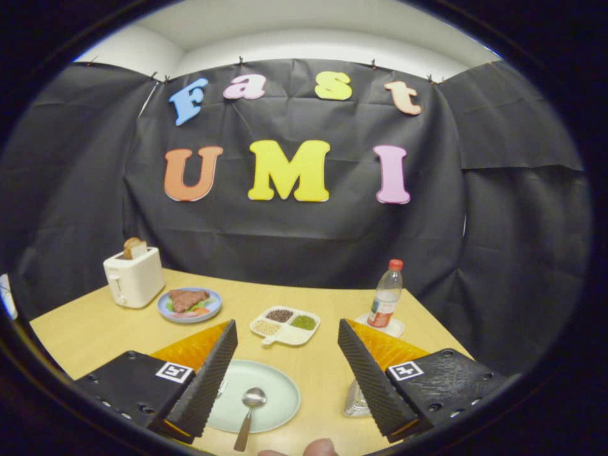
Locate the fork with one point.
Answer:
[222,387]

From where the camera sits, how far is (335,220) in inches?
34.52

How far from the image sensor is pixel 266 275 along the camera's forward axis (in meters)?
0.881

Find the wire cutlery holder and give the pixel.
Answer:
(355, 399)

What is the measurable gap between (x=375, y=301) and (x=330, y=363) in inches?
7.81

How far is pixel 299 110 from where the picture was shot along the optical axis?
2.770 feet

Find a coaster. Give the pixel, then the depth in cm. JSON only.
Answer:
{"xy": [393, 328], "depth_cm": 44.4}

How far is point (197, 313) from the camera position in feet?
1.461

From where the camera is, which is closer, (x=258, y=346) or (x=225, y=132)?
(x=258, y=346)

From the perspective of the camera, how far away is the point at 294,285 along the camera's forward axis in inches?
34.99

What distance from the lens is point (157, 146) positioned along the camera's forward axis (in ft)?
2.660

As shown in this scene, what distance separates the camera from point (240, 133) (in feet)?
2.763

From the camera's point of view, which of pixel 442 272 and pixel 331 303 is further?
pixel 442 272

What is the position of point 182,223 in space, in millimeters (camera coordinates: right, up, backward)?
(-572, 29, -845)

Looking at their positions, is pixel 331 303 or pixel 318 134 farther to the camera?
pixel 318 134

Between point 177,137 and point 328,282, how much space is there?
1.147m

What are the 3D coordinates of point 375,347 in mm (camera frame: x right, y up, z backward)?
(44, -80, -95)

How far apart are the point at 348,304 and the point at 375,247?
37.2 cm

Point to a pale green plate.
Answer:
(268, 387)

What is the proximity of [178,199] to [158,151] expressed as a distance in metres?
0.362

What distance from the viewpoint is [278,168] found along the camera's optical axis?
865 mm
